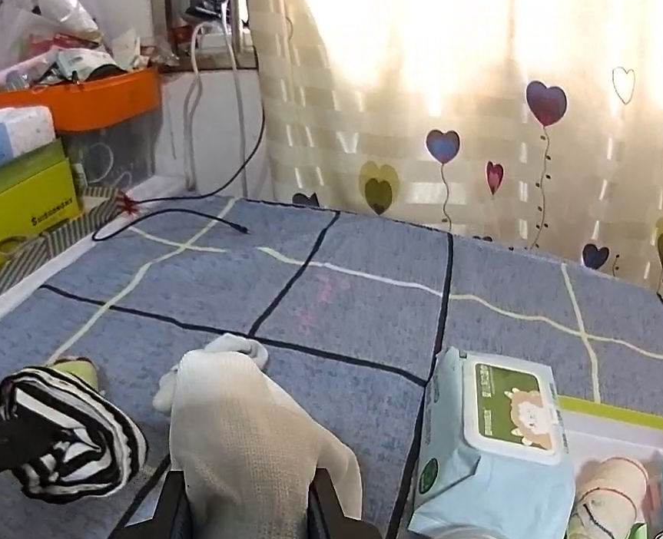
Operator: At what distance from the camera does the pale grey sock at <244, 454> appear, in centimeters? A rough figure will do.
Robot: 10 centimetres
Operator: At what distance from the camera does the beige roll at <601, 500> appear, in centimeters? A rough figure will do.
Robot: 24 centimetres
Operator: At what distance from the camera does the point at <568, 97> appear, in centimeters? A rough figure will do.
Robot: 59 centimetres
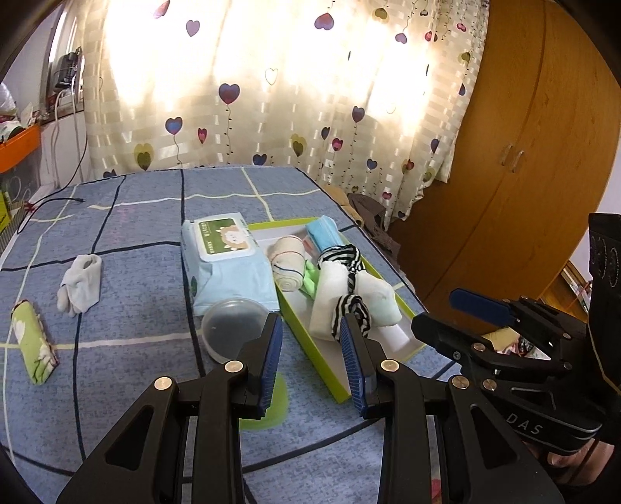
Operator: At what distance from the camera does the wipes pack at <229, 264> appear, in centimeters? A rough figure will do.
Robot: 24 centimetres
Operator: At what distance from the camera does the point at <313, 173> appear, in centimeters? A rough figure will do.
Robot: 79 centimetres
Operator: At what distance from the camera does the point at <389, 211> appear, in centimeters? A rough figure will do.
Robot: 104 centimetres
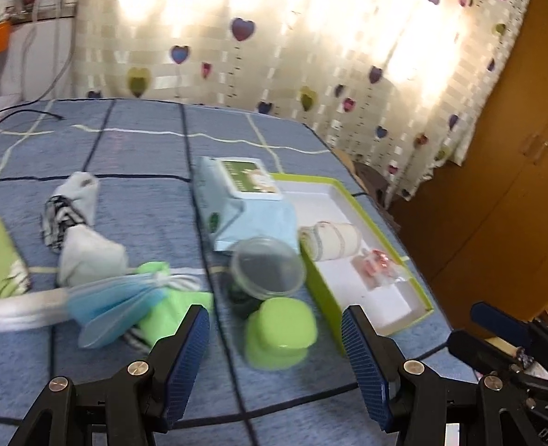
Operator: At what distance from the camera does the point at <233, 173> appear, in centimeters? A rough figure will do.
Robot: 34 centimetres
Operator: At what distance from the camera does the point at <147, 258> appear, in centimeters? A rough figure will do.
Robot: 29 centimetres
Operator: At what distance from the camera does the point at <393, 283> appear, in centimeters? A rough figure will do.
Robot: 36 centimetres
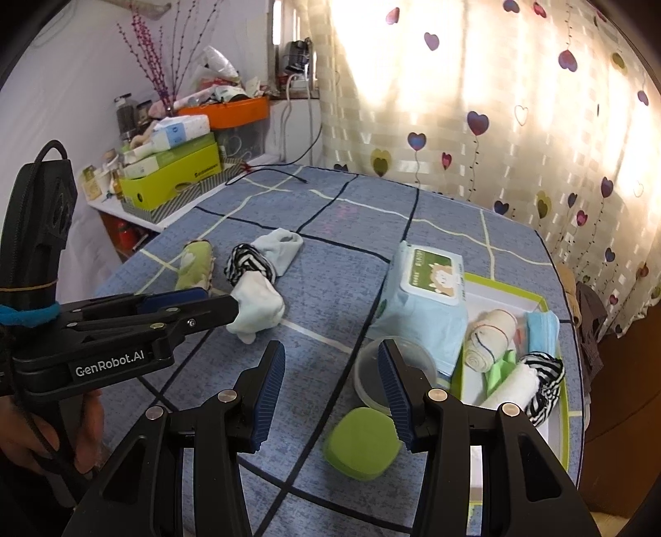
Operator: At what distance from the camera does the green-edged tray at <537, 301> appear, in centimeters? A rough figure will do.
Robot: 29 centimetres
Operator: At what distance from the camera does the point at <362, 359> appear, in centimeters? A rough figure will do.
Robot: 20 centimetres
Operator: At what distance from the camera does the point at <304, 355> appear, in centimeters? A rough figure will do.
Robot: 26 centimetres
